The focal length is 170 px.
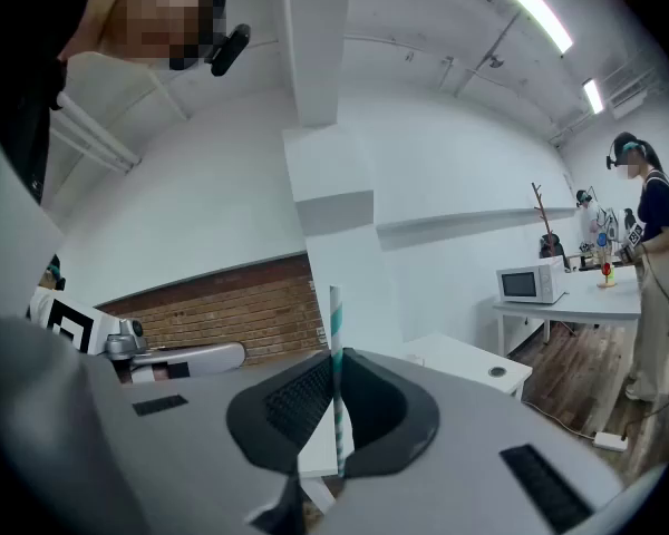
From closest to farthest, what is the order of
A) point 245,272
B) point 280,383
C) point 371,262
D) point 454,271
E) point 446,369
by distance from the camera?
point 280,383, point 446,369, point 371,262, point 245,272, point 454,271

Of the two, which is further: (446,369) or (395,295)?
(395,295)

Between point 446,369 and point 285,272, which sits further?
point 285,272

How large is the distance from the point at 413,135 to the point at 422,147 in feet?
0.444

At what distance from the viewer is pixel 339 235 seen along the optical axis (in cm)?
90.6

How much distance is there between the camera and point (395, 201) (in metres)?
0.972

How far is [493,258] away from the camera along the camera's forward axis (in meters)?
1.160

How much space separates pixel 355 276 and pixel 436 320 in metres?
0.739

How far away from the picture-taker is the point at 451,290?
3.632 ft

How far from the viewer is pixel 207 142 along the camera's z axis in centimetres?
93.0

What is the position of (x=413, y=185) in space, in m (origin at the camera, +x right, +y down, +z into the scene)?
(0.525, -0.549, 0.995)

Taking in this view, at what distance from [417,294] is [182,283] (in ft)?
5.542

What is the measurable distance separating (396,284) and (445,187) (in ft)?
2.626

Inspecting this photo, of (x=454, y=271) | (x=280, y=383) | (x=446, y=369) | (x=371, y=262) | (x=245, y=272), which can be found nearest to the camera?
(x=280, y=383)

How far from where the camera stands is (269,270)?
1.046m

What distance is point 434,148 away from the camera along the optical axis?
1.055 m

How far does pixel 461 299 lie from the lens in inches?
43.58

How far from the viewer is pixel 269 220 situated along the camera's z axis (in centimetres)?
93.8

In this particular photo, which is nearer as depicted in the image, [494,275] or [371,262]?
[371,262]

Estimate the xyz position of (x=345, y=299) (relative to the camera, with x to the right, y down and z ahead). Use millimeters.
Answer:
(56, 168, 879)

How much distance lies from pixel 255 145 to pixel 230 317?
118.7cm

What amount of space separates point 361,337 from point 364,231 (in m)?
0.580

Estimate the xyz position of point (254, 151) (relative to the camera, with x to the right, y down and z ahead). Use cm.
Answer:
(-55.0, -79.4, 95.3)
